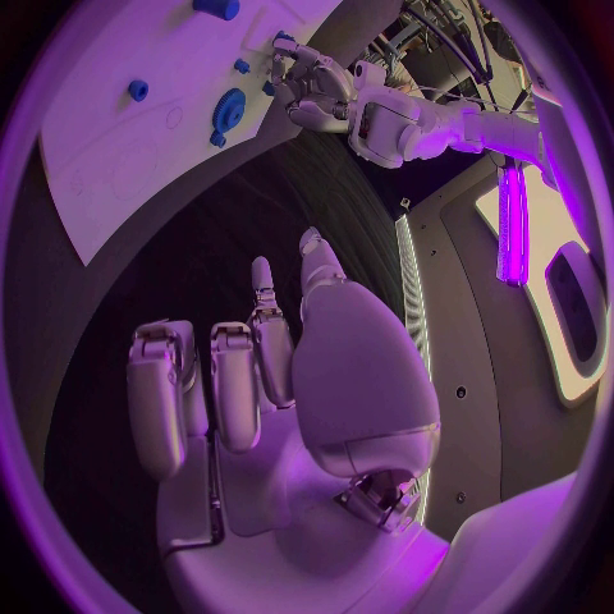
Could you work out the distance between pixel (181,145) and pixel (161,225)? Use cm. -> 13.3
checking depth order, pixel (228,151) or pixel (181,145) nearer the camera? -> pixel (181,145)
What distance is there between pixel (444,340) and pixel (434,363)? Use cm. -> 19.1
